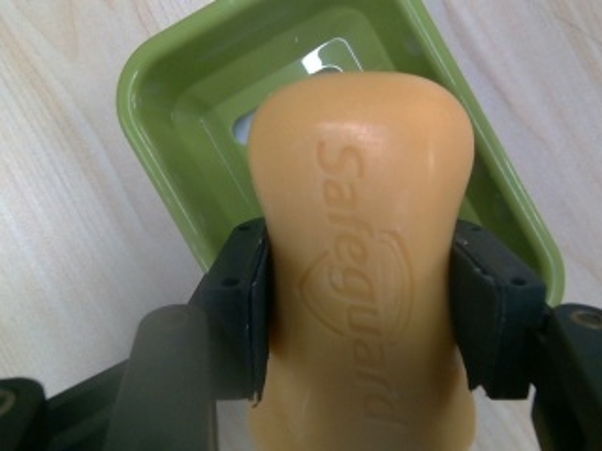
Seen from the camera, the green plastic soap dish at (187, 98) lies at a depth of 0.13 m.
